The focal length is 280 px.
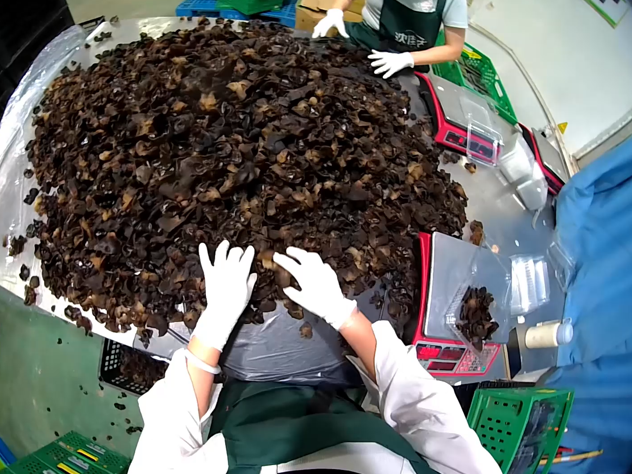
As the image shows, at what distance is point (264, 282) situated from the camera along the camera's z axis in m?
0.515

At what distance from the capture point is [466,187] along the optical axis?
795mm

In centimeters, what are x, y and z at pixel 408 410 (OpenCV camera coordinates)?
(13.9, 23.9, 31.5)

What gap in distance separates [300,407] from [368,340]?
0.492ft

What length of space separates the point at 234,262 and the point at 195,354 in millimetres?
170

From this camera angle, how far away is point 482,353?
557 millimetres

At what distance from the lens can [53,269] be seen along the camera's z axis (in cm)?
38.9

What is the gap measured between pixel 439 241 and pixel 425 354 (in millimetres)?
243

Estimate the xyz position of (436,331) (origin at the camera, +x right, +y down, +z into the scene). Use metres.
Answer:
(0.247, 0.185, 0.495)

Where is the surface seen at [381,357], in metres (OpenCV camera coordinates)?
(0.106, 0.184, 0.390)

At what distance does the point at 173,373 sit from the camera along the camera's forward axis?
332 mm

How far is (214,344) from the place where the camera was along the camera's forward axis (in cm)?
37.3

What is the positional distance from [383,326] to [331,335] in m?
0.143

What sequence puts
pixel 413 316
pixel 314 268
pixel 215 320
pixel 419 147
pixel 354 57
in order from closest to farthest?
1. pixel 215 320
2. pixel 314 268
3. pixel 413 316
4. pixel 419 147
5. pixel 354 57

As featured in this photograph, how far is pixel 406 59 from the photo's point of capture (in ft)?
2.701

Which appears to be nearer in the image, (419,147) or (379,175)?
(379,175)

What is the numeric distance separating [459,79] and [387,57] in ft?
1.776

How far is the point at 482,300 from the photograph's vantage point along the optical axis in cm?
50.6

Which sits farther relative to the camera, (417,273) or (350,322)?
(417,273)

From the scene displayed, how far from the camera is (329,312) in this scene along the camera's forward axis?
0.454 meters

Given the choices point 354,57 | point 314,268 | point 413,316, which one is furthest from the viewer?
point 354,57

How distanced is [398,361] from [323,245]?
10.96 inches

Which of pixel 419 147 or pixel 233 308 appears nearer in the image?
pixel 233 308
